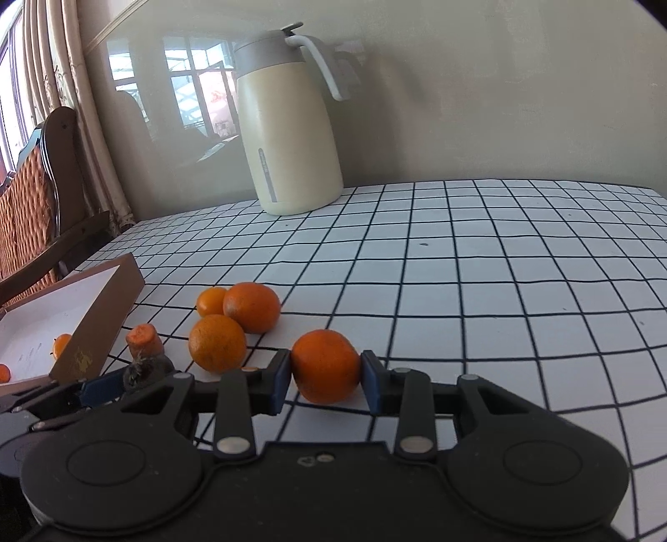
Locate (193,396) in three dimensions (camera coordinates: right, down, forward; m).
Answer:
(-0.040, 0.033, 0.082)

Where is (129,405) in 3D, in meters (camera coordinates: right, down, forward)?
(-0.053, 0.033, 0.067)

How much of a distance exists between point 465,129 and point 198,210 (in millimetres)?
532

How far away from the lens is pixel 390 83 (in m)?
0.407

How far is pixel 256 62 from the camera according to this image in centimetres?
32.7

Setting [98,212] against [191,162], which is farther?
[98,212]

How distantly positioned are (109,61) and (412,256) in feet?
2.772

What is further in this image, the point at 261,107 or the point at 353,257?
the point at 261,107

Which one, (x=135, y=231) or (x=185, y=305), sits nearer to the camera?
(x=185, y=305)

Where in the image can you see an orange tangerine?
(325, 367)

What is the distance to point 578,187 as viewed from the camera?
33.7 centimetres

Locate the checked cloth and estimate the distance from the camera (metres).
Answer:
(500,271), 0.229 metres

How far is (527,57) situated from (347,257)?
43.4cm

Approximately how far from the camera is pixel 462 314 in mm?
200

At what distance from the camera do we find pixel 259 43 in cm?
31.1

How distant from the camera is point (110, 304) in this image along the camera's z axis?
0.263 metres

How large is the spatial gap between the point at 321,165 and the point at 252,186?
0.224 m

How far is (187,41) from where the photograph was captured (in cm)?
43.2

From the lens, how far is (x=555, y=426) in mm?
53
